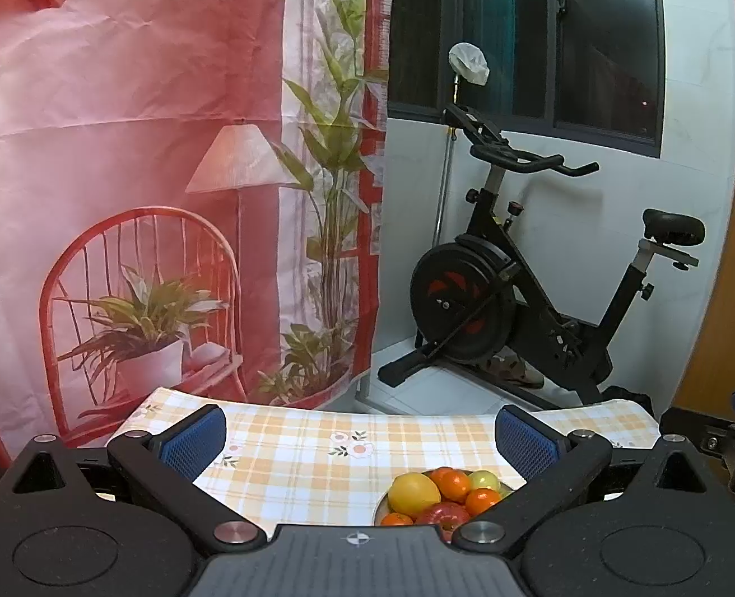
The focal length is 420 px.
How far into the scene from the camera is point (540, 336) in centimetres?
136.4

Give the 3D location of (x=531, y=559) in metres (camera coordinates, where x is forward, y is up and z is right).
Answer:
(0.048, -0.037, 0.024)

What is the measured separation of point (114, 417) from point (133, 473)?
27.63 inches

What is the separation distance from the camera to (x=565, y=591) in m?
0.040

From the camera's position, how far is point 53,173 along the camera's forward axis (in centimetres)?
44.4

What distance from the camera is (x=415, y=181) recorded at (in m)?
1.679

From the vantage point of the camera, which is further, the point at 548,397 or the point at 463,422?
the point at 548,397

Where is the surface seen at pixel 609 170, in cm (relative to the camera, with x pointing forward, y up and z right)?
(128.9, 46.9, 88.0)

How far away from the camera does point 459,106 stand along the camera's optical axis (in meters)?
1.385

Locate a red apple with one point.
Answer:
[444, 514]

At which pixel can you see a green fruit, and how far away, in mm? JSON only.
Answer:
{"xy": [484, 481], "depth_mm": 457}

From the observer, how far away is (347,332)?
115.9cm

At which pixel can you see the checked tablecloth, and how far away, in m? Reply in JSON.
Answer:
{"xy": [312, 463], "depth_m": 0.541}

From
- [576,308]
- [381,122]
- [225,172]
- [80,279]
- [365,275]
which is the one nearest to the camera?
[80,279]

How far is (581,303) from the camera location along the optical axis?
1.480 metres

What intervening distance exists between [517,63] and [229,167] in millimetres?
1518

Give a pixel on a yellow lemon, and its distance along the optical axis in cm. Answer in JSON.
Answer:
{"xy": [413, 492], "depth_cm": 43.4}

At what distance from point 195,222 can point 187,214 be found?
2.2 centimetres

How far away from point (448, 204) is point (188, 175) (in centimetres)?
137.9

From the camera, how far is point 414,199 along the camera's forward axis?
169.5 centimetres

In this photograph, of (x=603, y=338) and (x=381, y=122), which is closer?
(x=381, y=122)

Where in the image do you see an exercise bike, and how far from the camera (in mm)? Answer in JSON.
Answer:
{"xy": [525, 289], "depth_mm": 1373}

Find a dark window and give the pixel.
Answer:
(536, 26)
